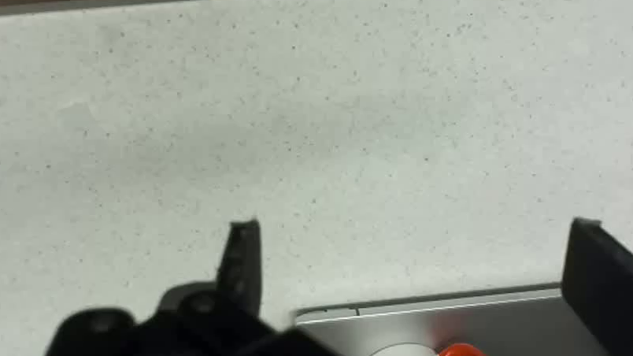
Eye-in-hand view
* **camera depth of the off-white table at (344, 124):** 40 cm.
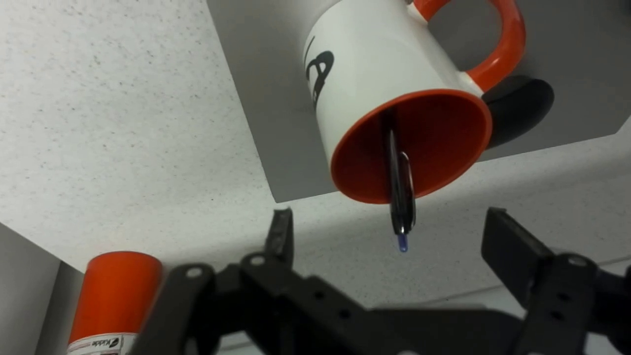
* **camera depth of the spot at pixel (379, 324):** 8 cm.
